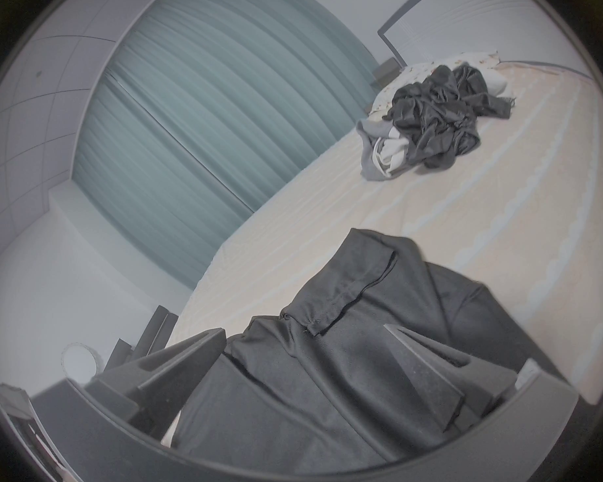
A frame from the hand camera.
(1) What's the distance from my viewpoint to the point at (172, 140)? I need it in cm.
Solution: 117.6 centimetres
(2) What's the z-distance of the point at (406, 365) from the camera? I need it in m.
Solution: 0.061 metres
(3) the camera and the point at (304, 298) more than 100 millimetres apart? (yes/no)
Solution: Yes
